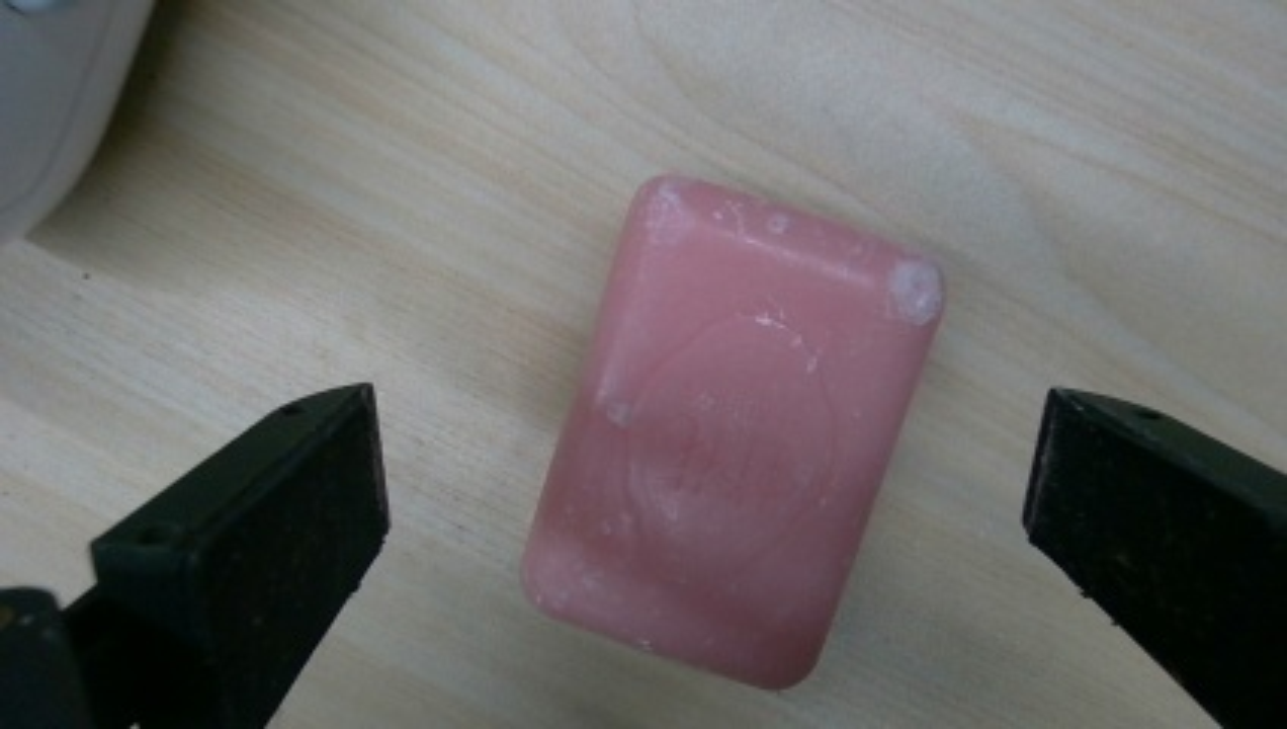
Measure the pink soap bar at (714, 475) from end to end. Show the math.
Real span ~ 7.4 cm
Edges: (655, 653), (801, 215)
Apparent span = sqrt((801 - 655)**2 + (653 - 215)**2) = 462 px
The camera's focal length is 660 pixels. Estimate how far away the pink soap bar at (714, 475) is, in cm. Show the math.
Depth = focal length * real span / apparent span = 660 * 7.4 / 462 = 10.6 cm
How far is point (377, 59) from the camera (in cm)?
12.9
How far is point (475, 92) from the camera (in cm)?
12.9
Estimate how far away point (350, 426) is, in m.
0.081
